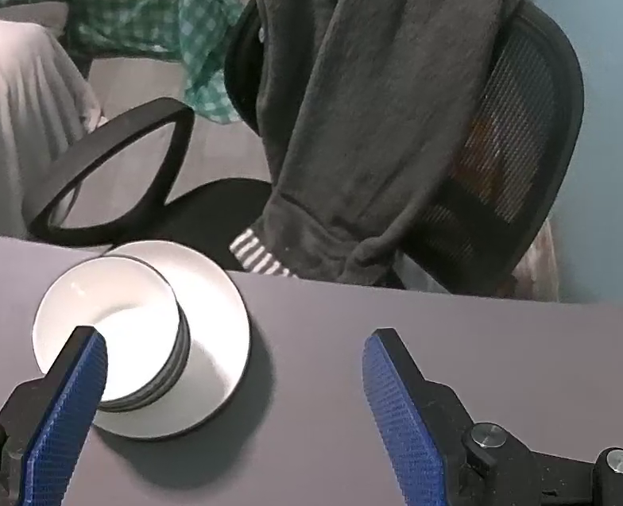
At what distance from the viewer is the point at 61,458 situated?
83mm

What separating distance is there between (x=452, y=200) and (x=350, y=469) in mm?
316

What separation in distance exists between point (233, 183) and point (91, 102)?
0.827 metres

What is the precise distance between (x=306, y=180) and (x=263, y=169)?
68.1cm

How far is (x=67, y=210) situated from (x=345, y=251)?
88.5cm

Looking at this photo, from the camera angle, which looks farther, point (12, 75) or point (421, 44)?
point (12, 75)

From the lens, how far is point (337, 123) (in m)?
0.557

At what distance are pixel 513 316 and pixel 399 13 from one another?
1.015 ft

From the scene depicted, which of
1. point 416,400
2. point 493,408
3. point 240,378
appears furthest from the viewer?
point 493,408

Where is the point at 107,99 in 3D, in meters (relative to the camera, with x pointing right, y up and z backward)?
(-0.628, 0.478, -1.381)

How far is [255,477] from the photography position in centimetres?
36.9

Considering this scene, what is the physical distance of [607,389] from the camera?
1.361 feet

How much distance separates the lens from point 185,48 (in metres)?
1.300

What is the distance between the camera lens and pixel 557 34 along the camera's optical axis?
368mm

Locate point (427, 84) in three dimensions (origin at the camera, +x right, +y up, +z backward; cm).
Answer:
(11.9, 16.5, -46.1)

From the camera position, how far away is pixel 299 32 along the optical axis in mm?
505

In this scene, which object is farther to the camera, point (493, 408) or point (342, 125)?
point (342, 125)

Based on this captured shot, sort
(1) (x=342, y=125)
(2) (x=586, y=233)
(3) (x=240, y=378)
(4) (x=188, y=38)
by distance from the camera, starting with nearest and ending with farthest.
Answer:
(3) (x=240, y=378), (1) (x=342, y=125), (2) (x=586, y=233), (4) (x=188, y=38)

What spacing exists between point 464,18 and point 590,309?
12.31 inches

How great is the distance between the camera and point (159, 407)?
336 mm

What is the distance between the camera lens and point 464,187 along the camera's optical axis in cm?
52.0

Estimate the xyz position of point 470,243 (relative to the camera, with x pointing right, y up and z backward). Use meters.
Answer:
(0.183, 0.009, -0.543)

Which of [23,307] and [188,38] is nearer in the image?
[23,307]
